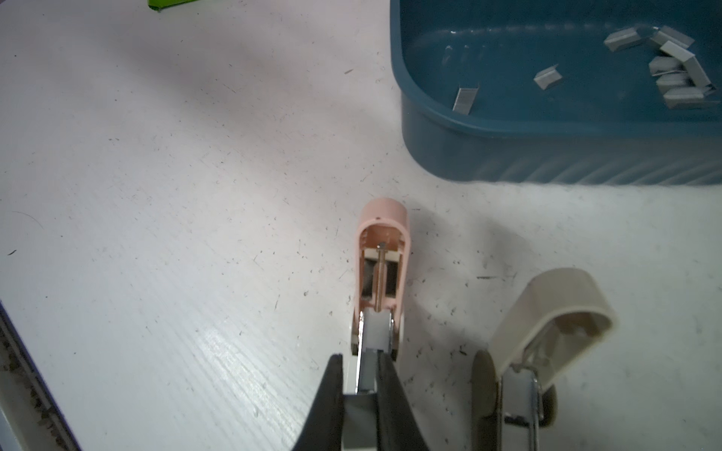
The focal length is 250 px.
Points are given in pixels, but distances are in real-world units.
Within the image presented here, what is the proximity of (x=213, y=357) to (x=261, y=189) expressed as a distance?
103 millimetres

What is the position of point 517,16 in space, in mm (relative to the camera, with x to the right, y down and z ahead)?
(128, -156, 206)

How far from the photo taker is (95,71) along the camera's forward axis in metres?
0.245

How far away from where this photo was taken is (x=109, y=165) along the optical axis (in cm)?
20.3

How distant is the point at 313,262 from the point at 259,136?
0.356 feet

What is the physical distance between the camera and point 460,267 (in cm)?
15.4

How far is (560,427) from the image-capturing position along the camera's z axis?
0.407ft

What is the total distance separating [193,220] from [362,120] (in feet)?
0.467

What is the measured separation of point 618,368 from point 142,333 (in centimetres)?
26.8

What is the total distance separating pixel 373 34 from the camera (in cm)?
23.4

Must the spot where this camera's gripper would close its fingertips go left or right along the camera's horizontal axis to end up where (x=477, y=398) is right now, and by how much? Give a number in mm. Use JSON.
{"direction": "right", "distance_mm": 59}

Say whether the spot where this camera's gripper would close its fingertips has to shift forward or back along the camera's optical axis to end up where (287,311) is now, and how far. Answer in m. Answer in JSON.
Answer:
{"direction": "forward", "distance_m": 0.059}

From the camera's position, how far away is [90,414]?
5.58 inches

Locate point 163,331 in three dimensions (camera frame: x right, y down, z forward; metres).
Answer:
(-0.120, 0.063, 0.154)

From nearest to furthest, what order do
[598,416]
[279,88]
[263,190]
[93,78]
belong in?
[598,416]
[263,190]
[279,88]
[93,78]

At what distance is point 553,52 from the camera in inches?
8.06

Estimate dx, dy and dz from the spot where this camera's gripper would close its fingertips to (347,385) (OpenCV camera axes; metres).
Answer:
(-0.006, 0.032, 0.042)

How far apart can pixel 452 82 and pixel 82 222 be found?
0.297m

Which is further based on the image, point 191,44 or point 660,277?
point 191,44

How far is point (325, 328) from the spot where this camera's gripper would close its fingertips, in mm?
57

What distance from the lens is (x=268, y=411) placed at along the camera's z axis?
13.5 centimetres

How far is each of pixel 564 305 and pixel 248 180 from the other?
0.622 feet

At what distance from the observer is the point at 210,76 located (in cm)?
23.0

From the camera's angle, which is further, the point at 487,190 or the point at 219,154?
the point at 219,154

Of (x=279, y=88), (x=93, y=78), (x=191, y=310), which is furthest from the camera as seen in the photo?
(x=93, y=78)

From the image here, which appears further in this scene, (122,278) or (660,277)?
(122,278)

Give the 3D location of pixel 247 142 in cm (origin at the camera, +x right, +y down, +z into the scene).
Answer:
(-8.9, -5.9, 20.0)
